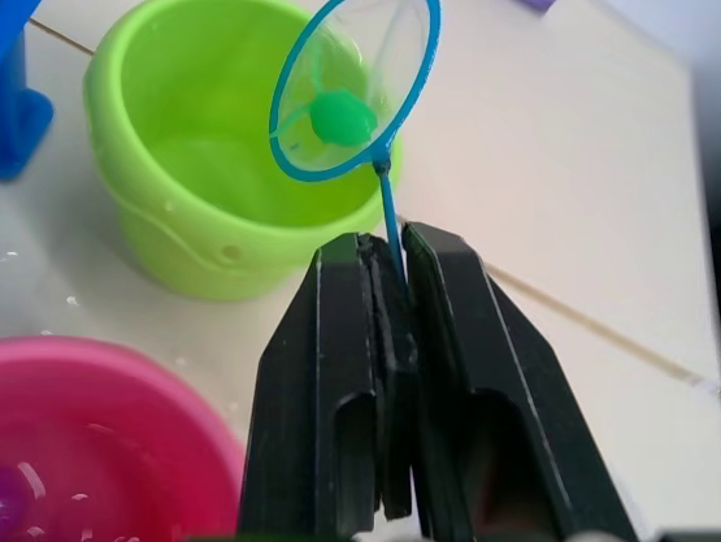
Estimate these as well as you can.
Query: Please determine how far apart the spot at [38, 482] and the spot at [137, 46] are.
a. 15.1 cm
b. 24.9 cm
Result: a.
Query: Find the depth of the spot at [709, 329].
a. 25.8 cm
b. 36.9 cm
Result: b.
Query: The spot at [73, 225] is less than 40 cm from camera, true?
a. No
b. Yes
Result: b.
Query: From this vantage point, how far off is the spot at [137, 46]?
a. 8.8 cm
b. 17.0 cm
Result: b.
